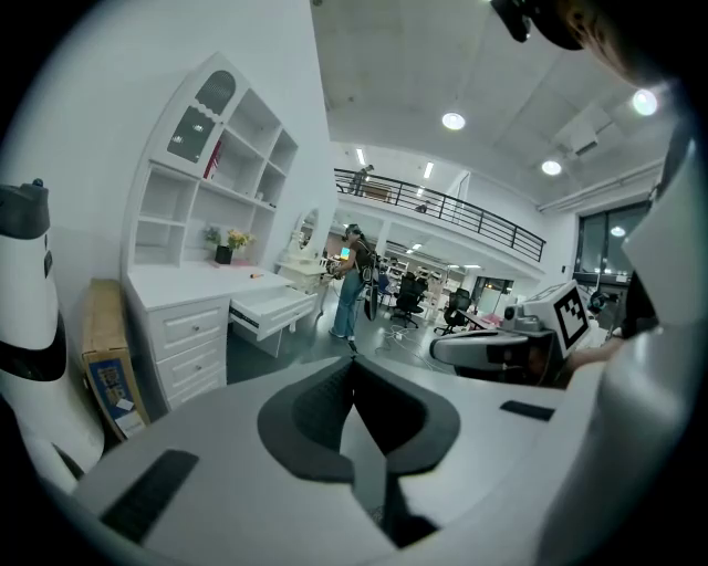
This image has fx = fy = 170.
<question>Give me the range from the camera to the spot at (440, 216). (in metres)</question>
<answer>4.35 m.</answer>
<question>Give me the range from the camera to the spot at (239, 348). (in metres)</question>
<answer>1.31 m.</answer>
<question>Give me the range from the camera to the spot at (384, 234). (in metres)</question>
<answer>4.62 m.</answer>
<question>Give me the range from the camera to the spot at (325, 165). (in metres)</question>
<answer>2.13 m.</answer>
